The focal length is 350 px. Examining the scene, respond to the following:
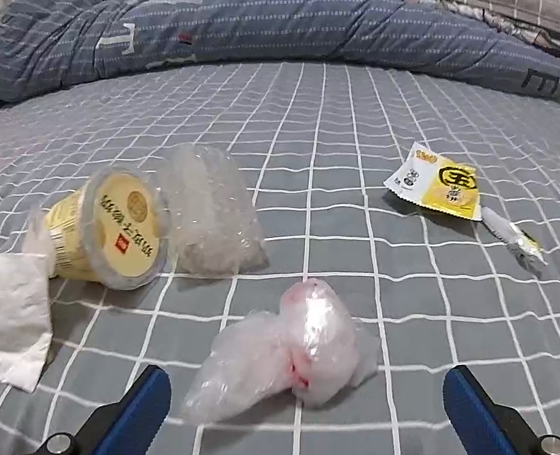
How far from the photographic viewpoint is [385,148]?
405mm

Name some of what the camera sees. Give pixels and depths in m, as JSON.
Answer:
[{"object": "yellow sachet wrapper", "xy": [445, 185], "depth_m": 0.314}, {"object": "cup", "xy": [112, 228], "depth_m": 0.213}, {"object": "white bag", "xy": [8, 315], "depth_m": 0.171}]

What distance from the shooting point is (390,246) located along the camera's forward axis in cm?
26.3

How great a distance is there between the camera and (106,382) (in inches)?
7.02

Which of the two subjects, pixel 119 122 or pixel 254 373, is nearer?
pixel 254 373

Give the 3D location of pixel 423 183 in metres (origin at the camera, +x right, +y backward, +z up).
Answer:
(0.133, -0.312, 0.044)

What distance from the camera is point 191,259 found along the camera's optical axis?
24.2 centimetres

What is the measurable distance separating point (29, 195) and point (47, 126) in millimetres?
341

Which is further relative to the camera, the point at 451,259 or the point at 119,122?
the point at 119,122

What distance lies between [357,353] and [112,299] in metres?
0.178

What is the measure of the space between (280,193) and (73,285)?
0.650 feet

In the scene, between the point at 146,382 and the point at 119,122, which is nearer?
the point at 146,382

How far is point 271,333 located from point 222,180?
0.512 ft

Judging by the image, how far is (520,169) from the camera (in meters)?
0.372

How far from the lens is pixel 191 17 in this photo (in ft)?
2.388

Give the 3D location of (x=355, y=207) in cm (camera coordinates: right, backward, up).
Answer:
(6.4, -29.9, 1.8)

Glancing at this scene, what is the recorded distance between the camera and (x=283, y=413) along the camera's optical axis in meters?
0.161

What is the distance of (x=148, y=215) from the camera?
0.826 feet
